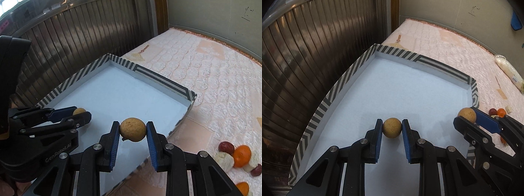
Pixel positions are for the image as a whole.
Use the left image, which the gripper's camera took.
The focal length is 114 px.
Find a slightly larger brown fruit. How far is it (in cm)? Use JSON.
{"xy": [133, 132], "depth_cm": 10.7}
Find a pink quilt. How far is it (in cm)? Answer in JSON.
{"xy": [213, 79], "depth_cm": 20.5}
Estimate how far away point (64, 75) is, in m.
0.35
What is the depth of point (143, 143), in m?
0.15
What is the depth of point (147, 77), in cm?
21.1
